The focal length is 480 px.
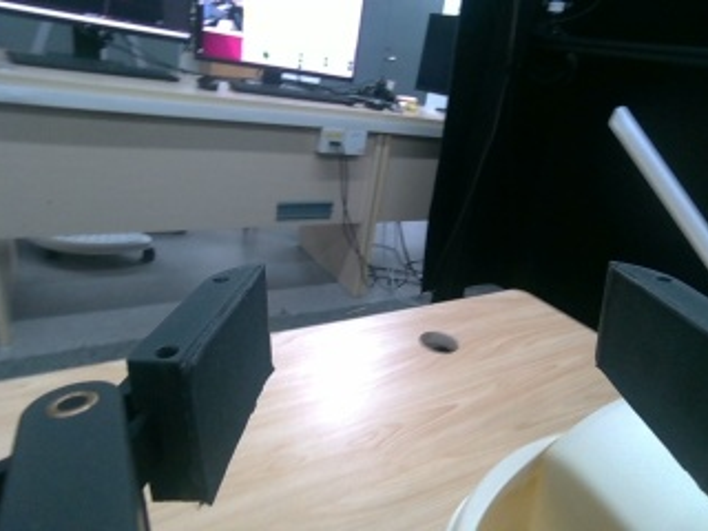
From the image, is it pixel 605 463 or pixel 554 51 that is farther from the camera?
pixel 554 51

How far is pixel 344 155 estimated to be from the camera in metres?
1.69

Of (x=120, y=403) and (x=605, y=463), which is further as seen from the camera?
(x=605, y=463)

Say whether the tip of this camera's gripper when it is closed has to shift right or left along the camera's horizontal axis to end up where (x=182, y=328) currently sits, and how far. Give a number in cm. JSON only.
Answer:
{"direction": "left", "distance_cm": 4.3}

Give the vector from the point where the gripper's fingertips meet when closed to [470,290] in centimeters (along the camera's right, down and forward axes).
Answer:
(41.7, 8.7, 165.2)

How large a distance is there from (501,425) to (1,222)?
4.571 feet

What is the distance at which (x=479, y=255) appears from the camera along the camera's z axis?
169.8 cm

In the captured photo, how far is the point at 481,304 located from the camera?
2.346ft

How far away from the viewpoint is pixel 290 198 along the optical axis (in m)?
1.67

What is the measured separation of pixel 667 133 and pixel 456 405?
107.1 centimetres

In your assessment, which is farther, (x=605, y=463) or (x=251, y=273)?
(x=605, y=463)

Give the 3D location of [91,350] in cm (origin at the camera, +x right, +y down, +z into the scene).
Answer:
(-76.2, 24.9, 144.8)

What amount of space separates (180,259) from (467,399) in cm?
178.3

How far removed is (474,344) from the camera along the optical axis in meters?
0.60

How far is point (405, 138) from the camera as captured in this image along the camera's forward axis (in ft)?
5.82

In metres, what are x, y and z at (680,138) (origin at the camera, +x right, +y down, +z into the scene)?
(0.808, -0.316, 1.130)

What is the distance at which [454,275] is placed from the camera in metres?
1.68

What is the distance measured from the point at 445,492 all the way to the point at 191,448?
0.37 metres

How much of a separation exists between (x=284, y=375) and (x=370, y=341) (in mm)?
121

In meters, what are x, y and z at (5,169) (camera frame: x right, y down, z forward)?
(-0.883, -0.245, 1.273)

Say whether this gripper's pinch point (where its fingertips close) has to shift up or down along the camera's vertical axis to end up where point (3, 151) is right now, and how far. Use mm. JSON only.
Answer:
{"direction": "up", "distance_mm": 293}

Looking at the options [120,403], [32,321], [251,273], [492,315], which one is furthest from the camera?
[32,321]

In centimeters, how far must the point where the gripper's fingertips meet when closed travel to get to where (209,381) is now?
5.7

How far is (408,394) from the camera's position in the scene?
0.50 meters

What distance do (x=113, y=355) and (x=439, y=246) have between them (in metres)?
1.08

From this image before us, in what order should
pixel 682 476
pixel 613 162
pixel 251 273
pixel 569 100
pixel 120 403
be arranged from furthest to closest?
pixel 569 100
pixel 613 162
pixel 682 476
pixel 251 273
pixel 120 403

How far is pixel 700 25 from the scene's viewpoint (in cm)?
106.4
